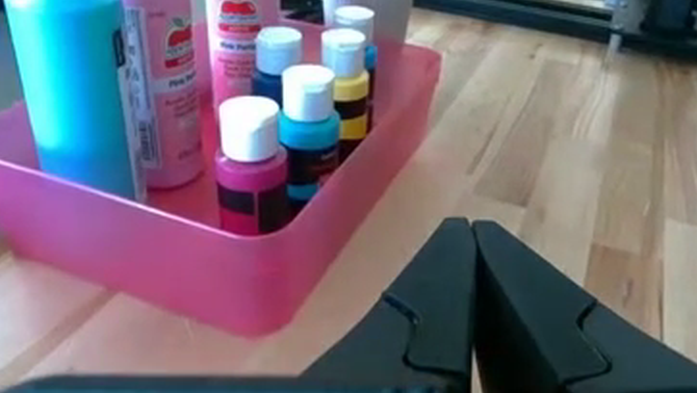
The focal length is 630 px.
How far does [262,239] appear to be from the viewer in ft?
0.869

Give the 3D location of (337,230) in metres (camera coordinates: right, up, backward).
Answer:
(-0.005, -0.018, -0.339)

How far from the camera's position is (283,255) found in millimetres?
276

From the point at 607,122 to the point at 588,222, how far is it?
0.151 metres

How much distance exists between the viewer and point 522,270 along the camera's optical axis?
0.083 m

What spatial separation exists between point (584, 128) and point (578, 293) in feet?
1.492

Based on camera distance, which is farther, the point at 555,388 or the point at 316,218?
the point at 316,218

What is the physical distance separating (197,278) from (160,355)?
0.040 meters

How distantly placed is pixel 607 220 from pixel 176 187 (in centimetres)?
27.5

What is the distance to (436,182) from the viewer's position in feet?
1.388

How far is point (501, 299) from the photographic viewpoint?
8.0 centimetres

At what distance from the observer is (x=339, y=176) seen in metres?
0.314

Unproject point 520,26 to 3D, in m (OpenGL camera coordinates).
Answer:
(0.200, 0.197, -0.695)

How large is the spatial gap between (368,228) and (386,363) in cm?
31.6

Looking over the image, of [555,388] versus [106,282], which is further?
[106,282]

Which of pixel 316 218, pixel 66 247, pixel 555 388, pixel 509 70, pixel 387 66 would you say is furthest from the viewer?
pixel 509 70

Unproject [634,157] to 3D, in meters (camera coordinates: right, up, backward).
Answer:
(0.219, 0.030, -0.457)

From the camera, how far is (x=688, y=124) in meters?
0.503

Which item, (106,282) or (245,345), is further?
(106,282)

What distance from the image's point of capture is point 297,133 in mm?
324

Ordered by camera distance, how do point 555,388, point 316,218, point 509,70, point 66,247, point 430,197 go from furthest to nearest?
point 509,70, point 430,197, point 66,247, point 316,218, point 555,388

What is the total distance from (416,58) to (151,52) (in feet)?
0.634

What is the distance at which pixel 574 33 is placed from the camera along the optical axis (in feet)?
2.233
